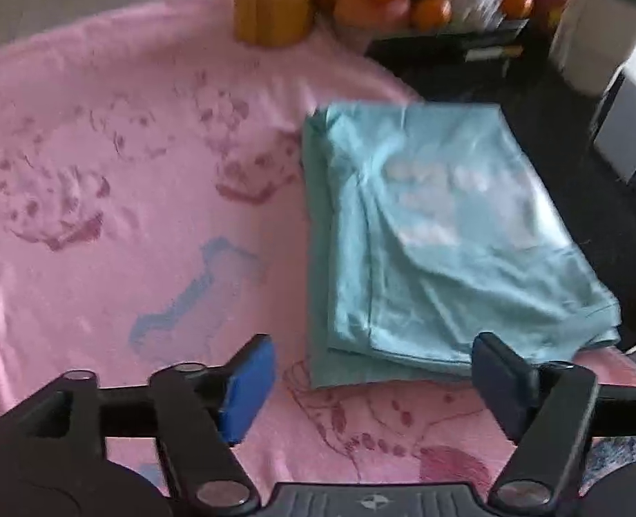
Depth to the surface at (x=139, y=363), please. Roughly 31.8 centimeters.
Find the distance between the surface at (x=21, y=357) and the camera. Roughly 31.0 centimeters.
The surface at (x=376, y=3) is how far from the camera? Roughly 48.0 centimeters.
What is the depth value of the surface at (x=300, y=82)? Roughly 49.0 centimeters.
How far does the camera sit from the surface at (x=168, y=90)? Roughly 47.9 centimeters.
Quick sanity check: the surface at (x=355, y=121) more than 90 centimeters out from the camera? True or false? False.
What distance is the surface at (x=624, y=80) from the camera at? Roughly 54.9 centimeters.
